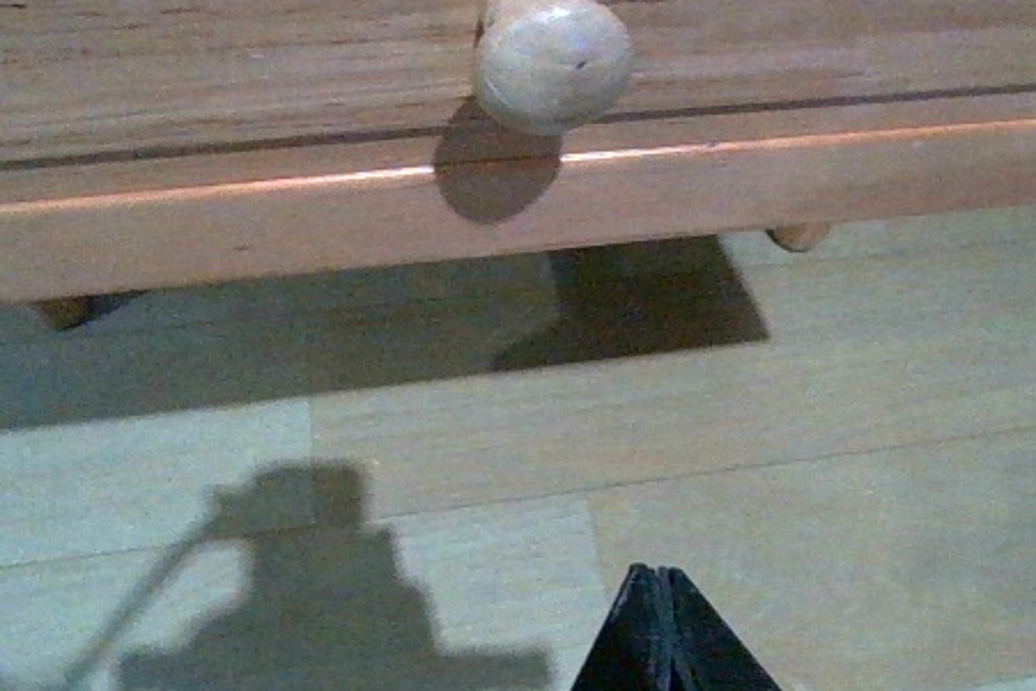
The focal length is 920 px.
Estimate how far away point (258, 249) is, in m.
0.202
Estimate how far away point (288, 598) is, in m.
0.449
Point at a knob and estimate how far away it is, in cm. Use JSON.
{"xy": [552, 51], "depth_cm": 14.0}
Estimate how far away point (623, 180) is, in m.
0.205
